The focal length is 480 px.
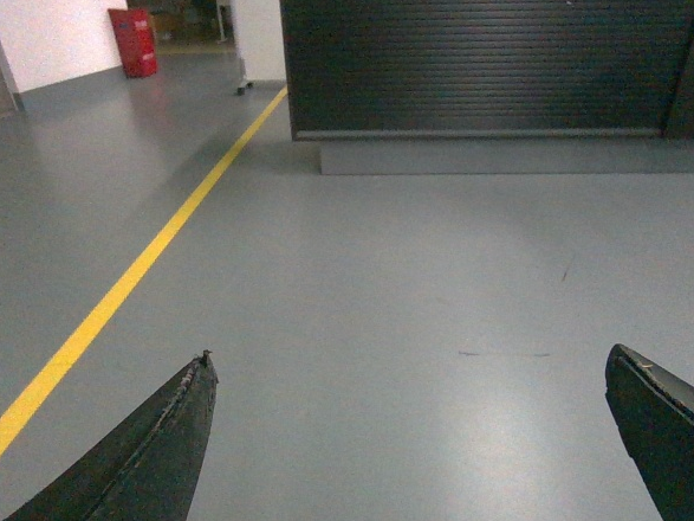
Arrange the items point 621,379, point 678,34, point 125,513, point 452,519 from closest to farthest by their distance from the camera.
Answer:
point 125,513 → point 621,379 → point 452,519 → point 678,34

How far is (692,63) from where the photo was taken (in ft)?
4.727

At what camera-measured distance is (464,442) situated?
2.474 feet

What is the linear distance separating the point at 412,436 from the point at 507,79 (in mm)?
1246

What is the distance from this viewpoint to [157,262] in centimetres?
133.6

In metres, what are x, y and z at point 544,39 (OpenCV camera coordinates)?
(0.621, -0.696, 1.475)

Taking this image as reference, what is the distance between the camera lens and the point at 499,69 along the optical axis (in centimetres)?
152.9

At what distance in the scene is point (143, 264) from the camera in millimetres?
1339

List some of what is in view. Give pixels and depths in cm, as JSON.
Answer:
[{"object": "checkout", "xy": [485, 51], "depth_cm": 150.8}]

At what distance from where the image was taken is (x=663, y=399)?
0.078m

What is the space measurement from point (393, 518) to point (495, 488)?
0.515 ft

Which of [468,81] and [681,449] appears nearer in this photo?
[681,449]

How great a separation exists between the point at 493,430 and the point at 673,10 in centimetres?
141.4

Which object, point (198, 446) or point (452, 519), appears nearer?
point (198, 446)

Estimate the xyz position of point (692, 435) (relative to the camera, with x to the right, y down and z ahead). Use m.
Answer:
(0.055, 0.028, 0.072)

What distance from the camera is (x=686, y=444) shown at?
0.074 metres

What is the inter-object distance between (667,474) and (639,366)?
1.9cm

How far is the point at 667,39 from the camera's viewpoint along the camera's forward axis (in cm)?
143.4
